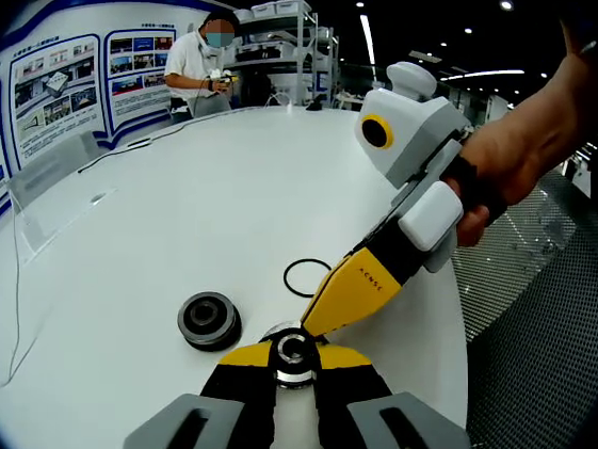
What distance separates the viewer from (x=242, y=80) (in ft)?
7.325

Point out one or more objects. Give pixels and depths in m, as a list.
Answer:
- person [206, 67]: 1.148 m
- small metal wheel [291, 352]: 0.120 m

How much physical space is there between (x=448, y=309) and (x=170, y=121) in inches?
112.51

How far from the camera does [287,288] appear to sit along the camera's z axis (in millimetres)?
179

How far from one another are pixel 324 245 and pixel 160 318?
0.167 metres

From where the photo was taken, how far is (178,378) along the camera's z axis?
10.8 cm

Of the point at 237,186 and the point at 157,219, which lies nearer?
the point at 157,219

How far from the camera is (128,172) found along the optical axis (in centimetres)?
43.5

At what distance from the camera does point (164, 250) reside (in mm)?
212

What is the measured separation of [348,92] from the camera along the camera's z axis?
4897 mm

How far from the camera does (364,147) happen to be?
0.548ft

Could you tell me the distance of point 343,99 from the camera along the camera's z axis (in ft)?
15.044

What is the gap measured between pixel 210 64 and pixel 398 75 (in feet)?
5.232

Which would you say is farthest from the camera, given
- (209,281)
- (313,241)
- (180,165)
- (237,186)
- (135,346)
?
(180,165)

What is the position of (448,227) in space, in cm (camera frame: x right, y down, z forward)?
(6.9, 0.0, 8.8)

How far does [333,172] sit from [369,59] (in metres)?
6.037

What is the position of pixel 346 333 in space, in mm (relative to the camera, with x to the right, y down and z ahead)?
(35, 77, 145)

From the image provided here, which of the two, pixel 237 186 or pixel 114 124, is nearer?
pixel 237 186
